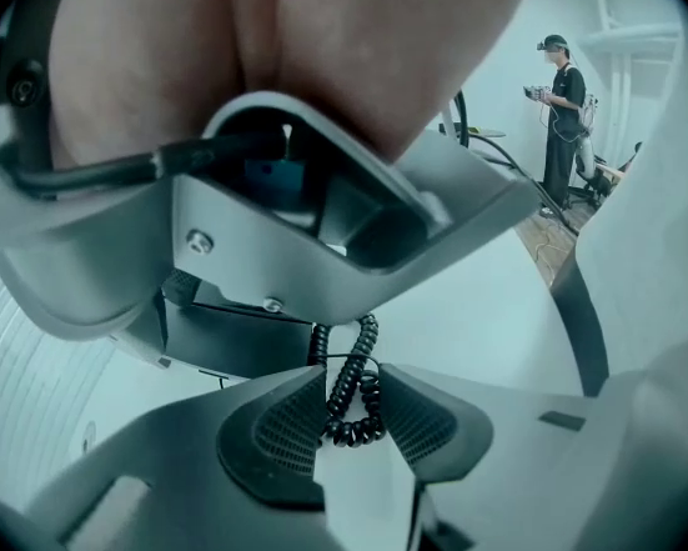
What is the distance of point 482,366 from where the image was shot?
14.0 centimetres

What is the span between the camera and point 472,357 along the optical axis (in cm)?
14.5

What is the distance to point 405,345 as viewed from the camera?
162 millimetres

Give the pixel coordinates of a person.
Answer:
(560, 106)

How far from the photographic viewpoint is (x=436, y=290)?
18.2cm

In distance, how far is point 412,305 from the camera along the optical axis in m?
0.178

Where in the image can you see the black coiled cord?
(352, 386)
